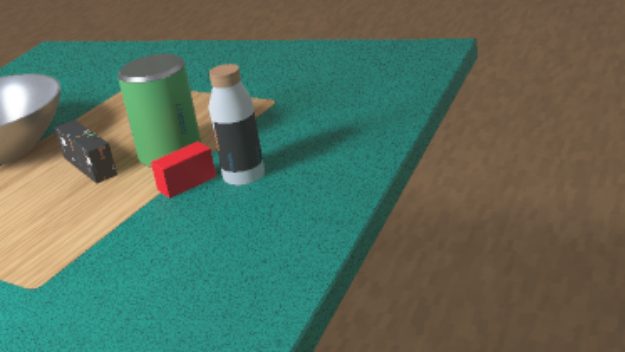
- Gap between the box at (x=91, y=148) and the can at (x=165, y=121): 3 cm
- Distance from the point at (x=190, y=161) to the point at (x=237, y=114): 8 cm
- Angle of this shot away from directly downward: 62 deg
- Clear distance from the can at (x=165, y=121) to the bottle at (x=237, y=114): 5 cm
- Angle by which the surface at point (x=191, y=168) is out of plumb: 1 deg
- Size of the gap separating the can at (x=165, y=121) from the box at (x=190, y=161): 3 cm
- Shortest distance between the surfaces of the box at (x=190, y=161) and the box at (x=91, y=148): 7 cm
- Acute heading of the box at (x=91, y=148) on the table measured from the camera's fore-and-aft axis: 33 deg
